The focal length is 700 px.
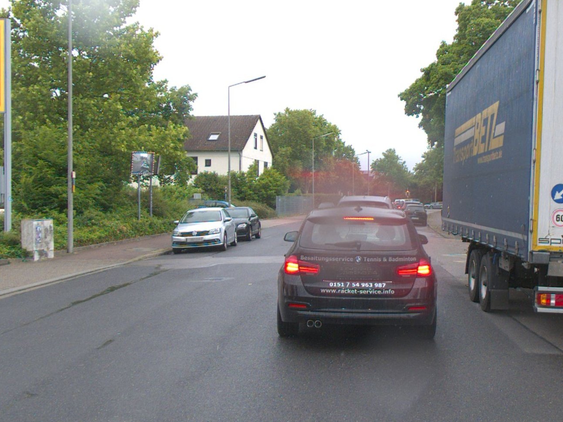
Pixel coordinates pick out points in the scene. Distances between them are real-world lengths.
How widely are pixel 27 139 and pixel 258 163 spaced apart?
50.2 metres

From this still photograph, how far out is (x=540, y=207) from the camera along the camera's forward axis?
23.2 ft

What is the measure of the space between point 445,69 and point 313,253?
3084cm

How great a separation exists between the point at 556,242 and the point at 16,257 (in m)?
15.0

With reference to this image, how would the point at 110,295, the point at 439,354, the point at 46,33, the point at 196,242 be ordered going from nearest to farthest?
1. the point at 439,354
2. the point at 110,295
3. the point at 196,242
4. the point at 46,33

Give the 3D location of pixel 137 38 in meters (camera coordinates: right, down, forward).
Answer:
(-6.19, -7.13, 30.77)

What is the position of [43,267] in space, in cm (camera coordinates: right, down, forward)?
(-571, 130, 1743)

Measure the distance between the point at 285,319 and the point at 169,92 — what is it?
114ft

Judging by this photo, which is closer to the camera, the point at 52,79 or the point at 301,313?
the point at 301,313

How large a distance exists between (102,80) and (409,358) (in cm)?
2908

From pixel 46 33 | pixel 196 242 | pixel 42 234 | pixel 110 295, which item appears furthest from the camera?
pixel 46 33

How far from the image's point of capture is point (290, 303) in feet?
23.2

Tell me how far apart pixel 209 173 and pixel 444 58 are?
30048mm

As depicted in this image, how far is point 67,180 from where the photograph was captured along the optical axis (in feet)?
87.8

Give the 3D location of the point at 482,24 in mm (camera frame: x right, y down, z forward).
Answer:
(2053, -1819, 6984)

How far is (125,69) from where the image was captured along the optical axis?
30.9 m

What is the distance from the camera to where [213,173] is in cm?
6245

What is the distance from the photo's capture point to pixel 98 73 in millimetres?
32202

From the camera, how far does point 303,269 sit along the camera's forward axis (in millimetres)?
7078

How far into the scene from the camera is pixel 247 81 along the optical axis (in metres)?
44.4

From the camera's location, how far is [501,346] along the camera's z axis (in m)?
7.33

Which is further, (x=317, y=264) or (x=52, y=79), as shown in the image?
(x=52, y=79)

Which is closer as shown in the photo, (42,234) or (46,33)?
(42,234)
